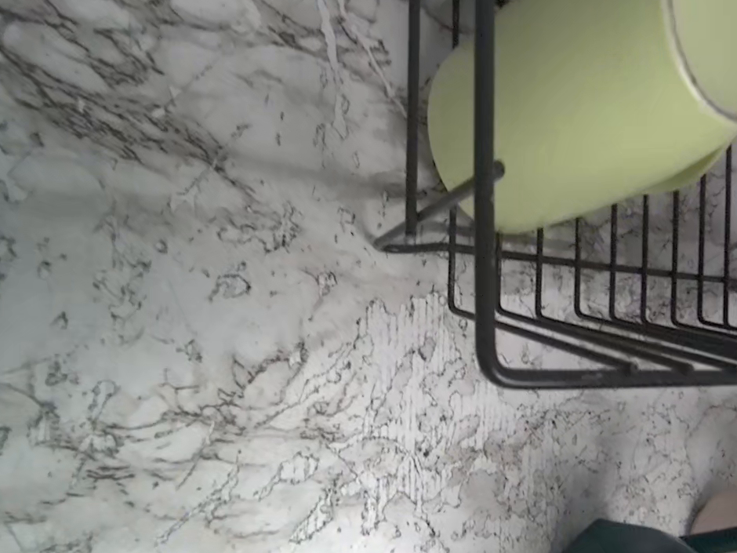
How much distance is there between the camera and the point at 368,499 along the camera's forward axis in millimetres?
224

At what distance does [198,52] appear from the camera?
21.8 centimetres

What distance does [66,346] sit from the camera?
0.188 meters

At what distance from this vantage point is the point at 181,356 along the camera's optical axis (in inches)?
7.95

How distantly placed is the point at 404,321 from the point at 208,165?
101 millimetres

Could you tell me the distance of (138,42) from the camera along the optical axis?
210 mm

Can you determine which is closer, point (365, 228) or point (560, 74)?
point (560, 74)

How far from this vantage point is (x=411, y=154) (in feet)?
0.699

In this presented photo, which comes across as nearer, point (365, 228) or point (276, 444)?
point (276, 444)

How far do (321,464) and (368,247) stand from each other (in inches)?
3.58

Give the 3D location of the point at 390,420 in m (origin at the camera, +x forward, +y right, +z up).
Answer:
(0.233, 0.011, -0.062)

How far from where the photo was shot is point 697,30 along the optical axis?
0.146 m

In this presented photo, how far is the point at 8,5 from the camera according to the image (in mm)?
195

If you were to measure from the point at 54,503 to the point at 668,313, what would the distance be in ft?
1.069

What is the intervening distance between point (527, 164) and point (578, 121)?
0.99 inches

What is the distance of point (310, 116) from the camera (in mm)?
234

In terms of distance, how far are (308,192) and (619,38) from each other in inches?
4.99

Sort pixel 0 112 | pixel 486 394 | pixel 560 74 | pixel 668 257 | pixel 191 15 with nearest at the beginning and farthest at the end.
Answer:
1. pixel 560 74
2. pixel 0 112
3. pixel 191 15
4. pixel 486 394
5. pixel 668 257

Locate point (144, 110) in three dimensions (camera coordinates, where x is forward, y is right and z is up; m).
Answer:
(0.208, -0.080, 0.055)

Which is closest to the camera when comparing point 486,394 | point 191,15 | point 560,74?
point 560,74

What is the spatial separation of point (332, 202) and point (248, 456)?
0.105 m

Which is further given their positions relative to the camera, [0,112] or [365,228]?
[365,228]

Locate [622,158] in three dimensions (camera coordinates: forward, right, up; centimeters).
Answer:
(16.8, 8.3, 3.5)
